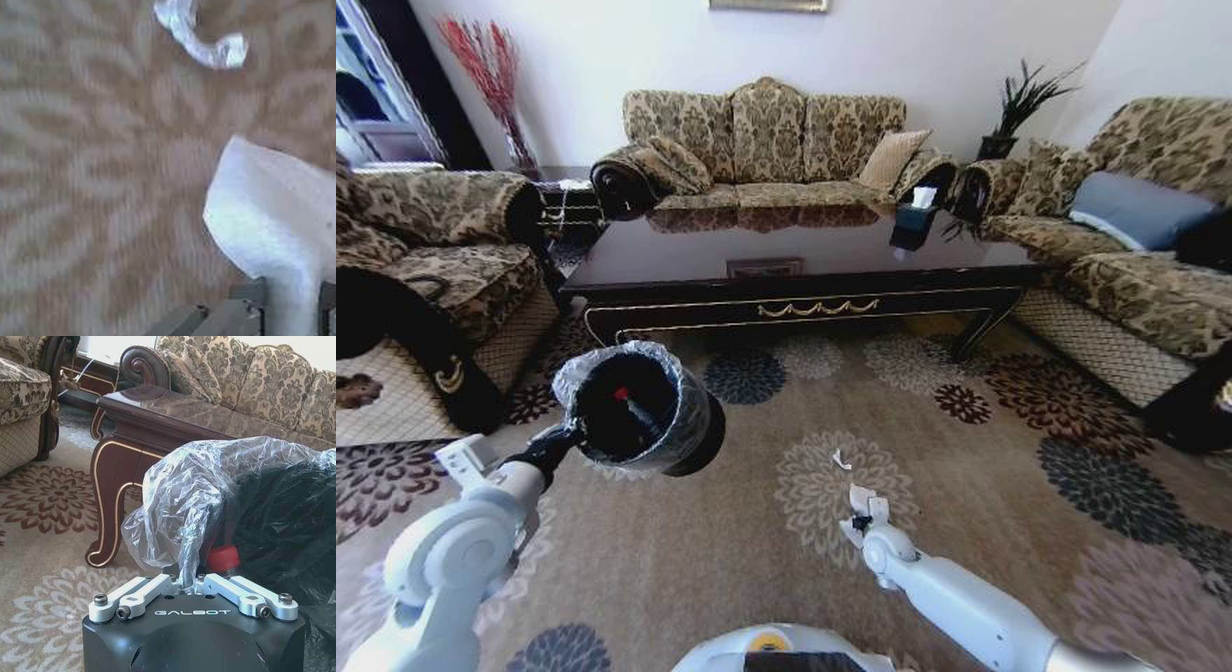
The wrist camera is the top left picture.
Query: Point (269, 134) vs point (91, 275): is the first one nearer the camera?
Result: No
Query: Point (110, 331) vs point (98, 46): is the first one nearer the camera?
Result: Yes
Query: What distance is point (210, 50) from the camera at?
Result: Somewhere near 30.9 cm.
